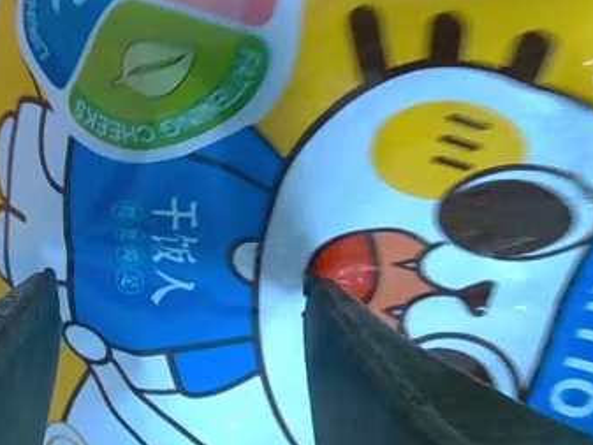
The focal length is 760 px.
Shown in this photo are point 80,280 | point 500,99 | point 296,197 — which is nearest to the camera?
point 500,99

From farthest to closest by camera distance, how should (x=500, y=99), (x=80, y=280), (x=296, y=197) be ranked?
(x=80, y=280) → (x=296, y=197) → (x=500, y=99)

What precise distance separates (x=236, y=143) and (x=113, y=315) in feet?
0.170

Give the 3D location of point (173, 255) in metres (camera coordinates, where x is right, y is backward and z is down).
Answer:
(-0.025, -0.150, 0.007)

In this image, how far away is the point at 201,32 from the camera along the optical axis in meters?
0.131

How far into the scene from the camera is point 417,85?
0.395 ft

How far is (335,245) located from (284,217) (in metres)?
0.011

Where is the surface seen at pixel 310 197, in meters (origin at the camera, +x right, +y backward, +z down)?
(0.002, -0.138, -0.005)

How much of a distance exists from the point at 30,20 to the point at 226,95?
1.96 inches

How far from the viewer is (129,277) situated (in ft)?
0.508

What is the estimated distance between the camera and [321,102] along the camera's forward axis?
0.127 metres

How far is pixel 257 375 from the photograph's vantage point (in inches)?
6.55

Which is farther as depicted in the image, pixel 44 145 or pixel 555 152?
pixel 44 145

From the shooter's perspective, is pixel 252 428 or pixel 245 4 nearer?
pixel 245 4

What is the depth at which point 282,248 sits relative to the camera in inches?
5.78

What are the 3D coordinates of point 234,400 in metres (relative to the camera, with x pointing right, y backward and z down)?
(-0.014, -0.170, 0.039)

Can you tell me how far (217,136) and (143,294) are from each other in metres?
0.042

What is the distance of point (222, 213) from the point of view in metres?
0.144

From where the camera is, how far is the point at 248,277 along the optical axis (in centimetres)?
15.2

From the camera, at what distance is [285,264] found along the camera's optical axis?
14.9 cm

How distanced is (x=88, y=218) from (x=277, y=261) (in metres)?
0.039

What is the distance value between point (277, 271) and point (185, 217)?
0.83 inches
